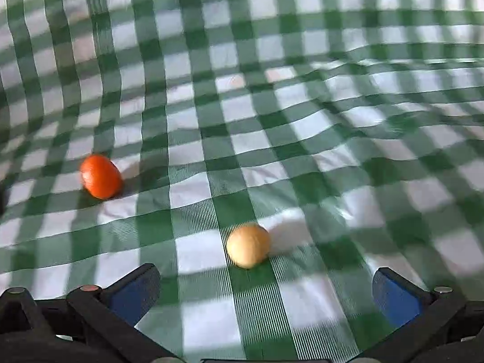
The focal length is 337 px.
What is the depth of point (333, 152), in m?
0.27
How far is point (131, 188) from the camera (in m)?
0.26
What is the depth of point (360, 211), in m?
0.23
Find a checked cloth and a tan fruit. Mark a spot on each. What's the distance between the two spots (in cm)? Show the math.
Checked cloth: pixel (316, 114), depth ≈ 31.9 cm
Tan fruit: pixel (249, 245), depth ≈ 19.5 cm
Offset in the image plane ≈ 12.1 cm
Depth offset = 31.9 − 19.5 = 12.4 cm
Distance = √(offset in the image plane² + depth offset²) = √(12.1² + 12.4²) = 17.3 cm
